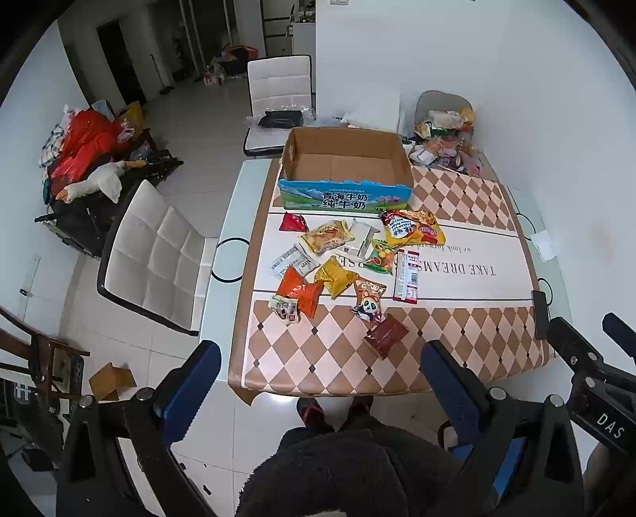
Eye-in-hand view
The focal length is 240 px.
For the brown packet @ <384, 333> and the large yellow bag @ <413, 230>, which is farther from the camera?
large yellow bag
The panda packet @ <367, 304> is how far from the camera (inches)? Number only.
21.1
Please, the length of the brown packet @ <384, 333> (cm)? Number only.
8.7
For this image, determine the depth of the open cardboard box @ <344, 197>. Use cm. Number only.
58.9
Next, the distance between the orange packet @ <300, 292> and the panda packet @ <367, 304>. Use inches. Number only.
6.1
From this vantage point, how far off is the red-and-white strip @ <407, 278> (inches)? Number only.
22.4
